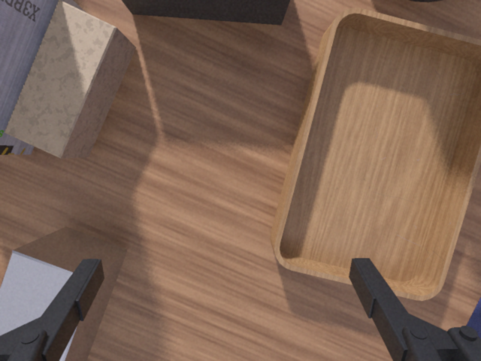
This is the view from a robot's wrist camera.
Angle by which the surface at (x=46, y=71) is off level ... 0 deg
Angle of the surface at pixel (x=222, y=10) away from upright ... 0 deg
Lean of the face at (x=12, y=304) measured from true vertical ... 90 deg
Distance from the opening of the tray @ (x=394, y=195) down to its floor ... 0.021 metres
